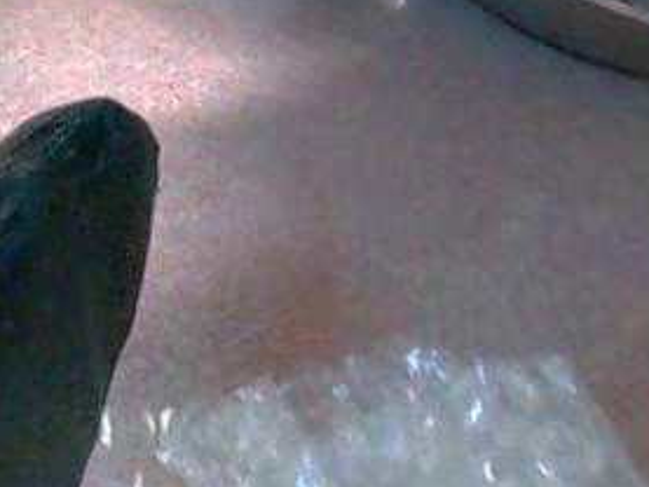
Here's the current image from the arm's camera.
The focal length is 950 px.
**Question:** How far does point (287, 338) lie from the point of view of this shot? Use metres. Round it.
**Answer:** 0.17

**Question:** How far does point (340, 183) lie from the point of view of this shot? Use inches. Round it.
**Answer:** 8

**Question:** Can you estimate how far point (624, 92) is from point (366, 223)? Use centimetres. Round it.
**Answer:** 9

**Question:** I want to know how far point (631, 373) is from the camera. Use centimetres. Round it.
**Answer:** 18

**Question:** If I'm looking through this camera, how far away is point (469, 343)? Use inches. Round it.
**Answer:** 7

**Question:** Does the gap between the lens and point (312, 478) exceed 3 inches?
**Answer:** yes

